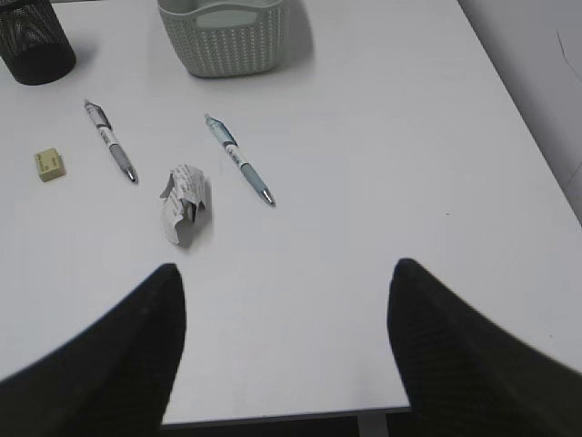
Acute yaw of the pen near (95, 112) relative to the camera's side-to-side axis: 57°
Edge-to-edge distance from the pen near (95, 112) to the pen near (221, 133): 3.5 inches
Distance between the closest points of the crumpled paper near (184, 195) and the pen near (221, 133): 1.5 inches
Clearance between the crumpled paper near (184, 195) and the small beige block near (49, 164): 4.2 inches
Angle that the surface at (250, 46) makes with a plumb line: 7°
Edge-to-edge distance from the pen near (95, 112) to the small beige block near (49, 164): 1.7 inches
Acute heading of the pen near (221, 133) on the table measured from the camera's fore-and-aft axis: 28°
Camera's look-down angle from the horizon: 55°
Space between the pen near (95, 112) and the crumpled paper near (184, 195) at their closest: 1.3 inches
